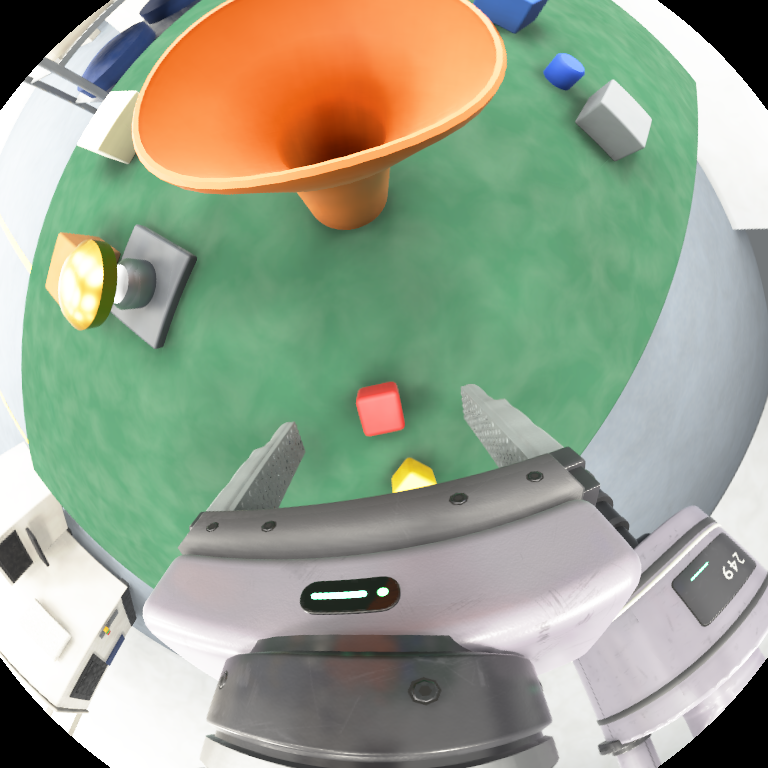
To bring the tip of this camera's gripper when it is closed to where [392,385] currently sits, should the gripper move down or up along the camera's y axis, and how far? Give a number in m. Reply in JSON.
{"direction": "up", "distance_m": 0.023}

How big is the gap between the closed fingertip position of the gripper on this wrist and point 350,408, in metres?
0.046

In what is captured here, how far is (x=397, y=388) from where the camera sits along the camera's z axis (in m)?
0.207

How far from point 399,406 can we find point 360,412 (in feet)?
0.088

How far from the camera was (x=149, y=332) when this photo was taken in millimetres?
189

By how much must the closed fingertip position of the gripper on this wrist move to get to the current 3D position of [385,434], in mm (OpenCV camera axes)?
(4, 17, 46)

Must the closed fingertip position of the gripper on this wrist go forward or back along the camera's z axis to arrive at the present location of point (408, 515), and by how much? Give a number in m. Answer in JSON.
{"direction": "back", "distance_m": 0.122}

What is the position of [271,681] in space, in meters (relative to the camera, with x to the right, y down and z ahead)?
(-0.015, 0.039, 0.020)

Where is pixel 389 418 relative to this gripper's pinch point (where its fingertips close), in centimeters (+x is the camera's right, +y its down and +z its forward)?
(0.7, -0.1, 1.0)

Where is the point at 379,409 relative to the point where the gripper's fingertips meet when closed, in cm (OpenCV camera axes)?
(0.0, -0.7, 0.8)

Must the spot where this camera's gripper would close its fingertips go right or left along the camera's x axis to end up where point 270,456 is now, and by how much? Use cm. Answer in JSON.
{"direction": "left", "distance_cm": 5.6}

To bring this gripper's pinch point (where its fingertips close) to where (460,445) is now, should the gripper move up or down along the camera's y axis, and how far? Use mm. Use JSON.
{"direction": "down", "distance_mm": 28}

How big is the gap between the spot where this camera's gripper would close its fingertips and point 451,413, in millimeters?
72

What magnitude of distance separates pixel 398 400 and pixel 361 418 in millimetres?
28

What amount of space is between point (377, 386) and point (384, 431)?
0.034m

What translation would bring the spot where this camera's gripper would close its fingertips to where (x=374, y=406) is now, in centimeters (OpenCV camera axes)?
(-0.4, -0.9, 0.7)

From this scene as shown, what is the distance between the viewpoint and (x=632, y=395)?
1.050 meters

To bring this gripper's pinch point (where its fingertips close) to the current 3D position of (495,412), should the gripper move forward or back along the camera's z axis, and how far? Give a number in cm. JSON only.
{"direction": "back", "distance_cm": 5.6}

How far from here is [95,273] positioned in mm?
105

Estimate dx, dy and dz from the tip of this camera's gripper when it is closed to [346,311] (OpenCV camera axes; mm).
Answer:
(-25, -78, 19)
